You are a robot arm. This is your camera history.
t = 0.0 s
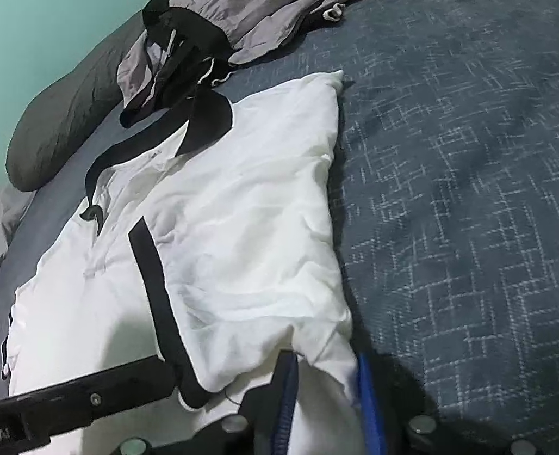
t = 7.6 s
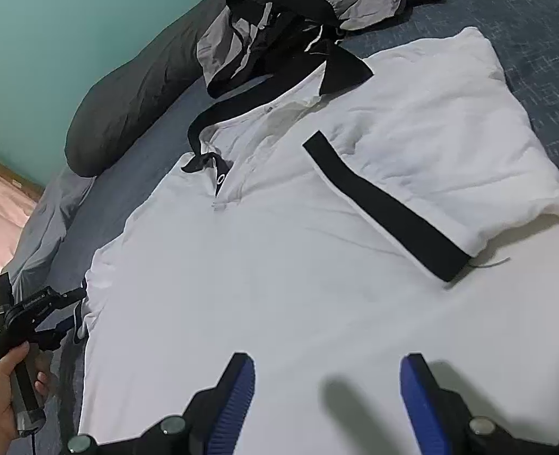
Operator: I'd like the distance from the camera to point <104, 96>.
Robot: It's about 38.3 inches away.
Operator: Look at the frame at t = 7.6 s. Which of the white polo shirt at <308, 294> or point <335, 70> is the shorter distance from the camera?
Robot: The white polo shirt at <308, 294> is nearer.
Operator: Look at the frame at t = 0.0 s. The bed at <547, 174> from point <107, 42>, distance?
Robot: roughly 40.3 inches
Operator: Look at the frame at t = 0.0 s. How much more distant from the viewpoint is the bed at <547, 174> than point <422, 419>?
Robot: 1.6 inches, approximately.
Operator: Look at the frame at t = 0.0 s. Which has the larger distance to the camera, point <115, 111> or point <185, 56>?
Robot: Point <115, 111> is deeper.
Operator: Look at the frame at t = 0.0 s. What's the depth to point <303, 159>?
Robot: 7.3 inches.
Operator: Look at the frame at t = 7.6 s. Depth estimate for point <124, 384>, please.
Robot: Roughly 10.3 inches.
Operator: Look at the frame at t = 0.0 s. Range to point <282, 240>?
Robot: I'd say 6.3 inches.
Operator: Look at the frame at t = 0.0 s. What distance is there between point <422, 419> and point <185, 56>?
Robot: 20.1 inches or so.
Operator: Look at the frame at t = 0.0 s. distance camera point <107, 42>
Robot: Somewhere near 29.7 inches.
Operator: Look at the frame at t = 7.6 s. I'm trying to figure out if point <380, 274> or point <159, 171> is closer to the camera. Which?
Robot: It looks like point <380, 274> is nearer.
